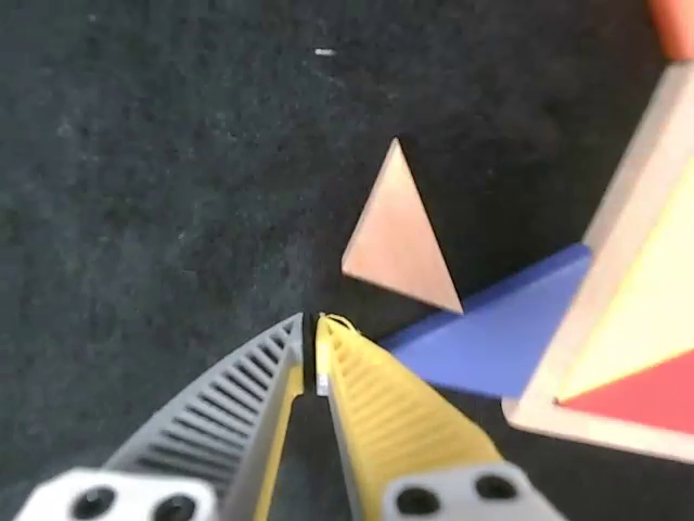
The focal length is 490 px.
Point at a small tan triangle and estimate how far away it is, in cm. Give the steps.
Position in the image: (399, 233)
Endpoints: (342, 257), (430, 224)
Apparent size = sqrt((430 - 342)^2 + (257 - 224)^2) = 94 px
True size: about 2.4 cm
Depth = focal length * true size / apparent size = 490 * 2.4 / 94 = 12.5 cm
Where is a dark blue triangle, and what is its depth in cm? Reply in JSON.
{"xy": [488, 338], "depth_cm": 13.2}
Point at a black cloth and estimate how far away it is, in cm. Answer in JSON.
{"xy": [164, 164], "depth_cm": 12.1}
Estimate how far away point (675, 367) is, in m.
0.137
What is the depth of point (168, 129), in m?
0.118
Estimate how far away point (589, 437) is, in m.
0.150
